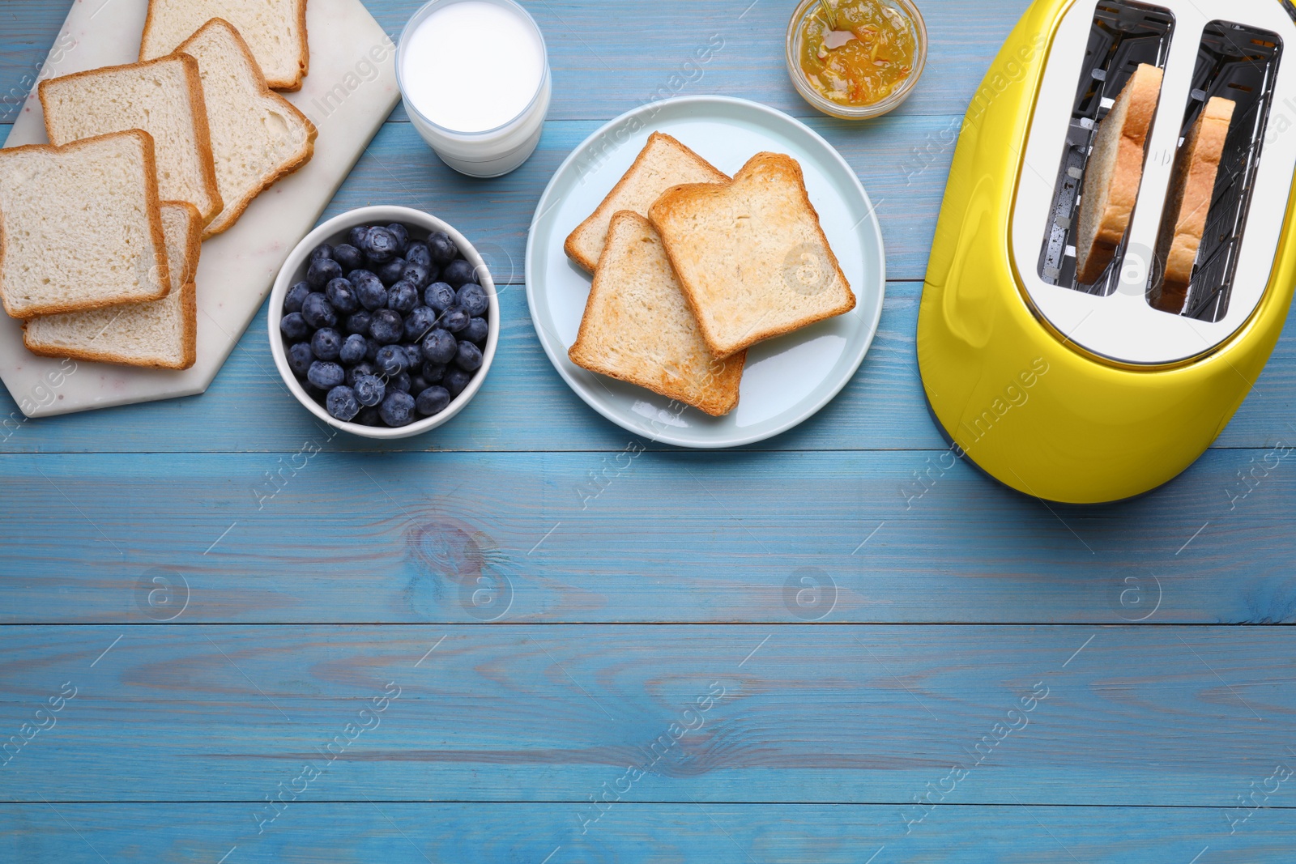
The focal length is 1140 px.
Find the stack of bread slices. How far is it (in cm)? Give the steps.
Location: (700, 272)
Edges: (573, 360), (809, 197)
Span in pixels = sqrt((809 - 573)^2 + (360 - 197)^2) = 287 px
Physical span: about 16.8 cm
Depth = focal length * physical span / span in pixels = 1140 * 16.8 / 287 = 66.7 cm
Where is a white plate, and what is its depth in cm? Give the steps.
Location: (770, 363)
Edges: (570, 155), (846, 381)
Span in pixels = sqrt((846 - 570)^2 + (381 - 155)^2) = 357 px
Physical span: about 21.3 cm
Depth = focal length * physical span / span in pixels = 1140 * 21.3 / 357 = 68.0 cm
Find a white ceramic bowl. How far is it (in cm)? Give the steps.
Location: (338, 237)
Edges: (341, 214), (421, 432)
Span in pixels = sqrt((421 - 341)^2 + (432 - 214)^2) = 232 px
Physical span: about 13.2 cm
Depth = focal length * physical span / span in pixels = 1140 * 13.2 / 232 = 64.9 cm
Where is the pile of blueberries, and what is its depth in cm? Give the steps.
Location: (385, 326)
Edges: (295, 371), (476, 278)
Span in pixels = sqrt((476 - 295)^2 + (371 - 278)^2) = 203 px
Physical span: about 11.5 cm
Depth = focal length * physical span / span in pixels = 1140 * 11.5 / 203 = 64.6 cm
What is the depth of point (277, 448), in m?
0.689
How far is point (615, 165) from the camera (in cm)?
69.2
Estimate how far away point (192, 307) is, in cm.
67.5
